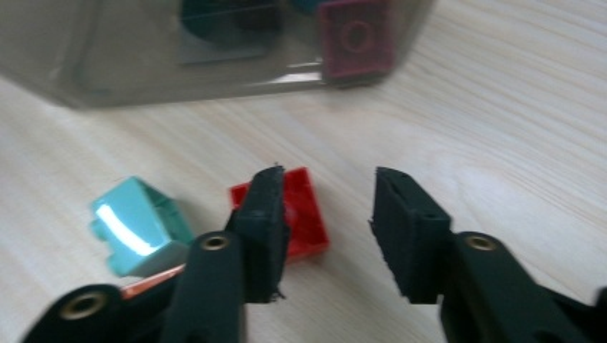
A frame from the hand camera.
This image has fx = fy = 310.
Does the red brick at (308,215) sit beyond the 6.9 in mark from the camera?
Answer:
no
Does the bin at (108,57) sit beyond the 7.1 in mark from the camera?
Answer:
no
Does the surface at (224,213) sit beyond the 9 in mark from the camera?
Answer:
no
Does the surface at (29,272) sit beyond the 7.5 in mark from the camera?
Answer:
no
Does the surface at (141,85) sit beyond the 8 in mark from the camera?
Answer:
no
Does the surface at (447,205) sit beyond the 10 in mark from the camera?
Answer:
no
